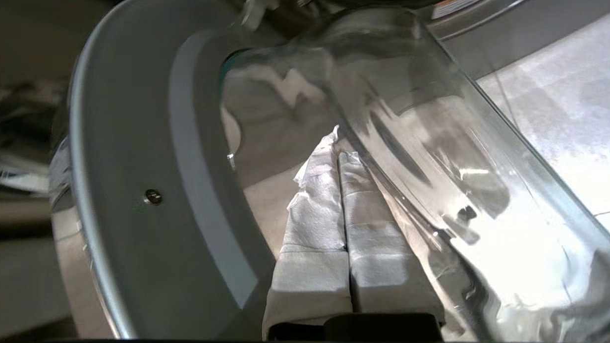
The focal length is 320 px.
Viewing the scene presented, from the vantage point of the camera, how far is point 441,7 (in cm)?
52.7

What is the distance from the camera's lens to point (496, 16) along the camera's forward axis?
54.4 cm

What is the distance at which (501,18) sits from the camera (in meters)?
0.550

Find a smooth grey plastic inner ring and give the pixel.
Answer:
[138,190]

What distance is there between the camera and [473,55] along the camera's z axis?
642 millimetres

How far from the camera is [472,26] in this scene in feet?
1.805
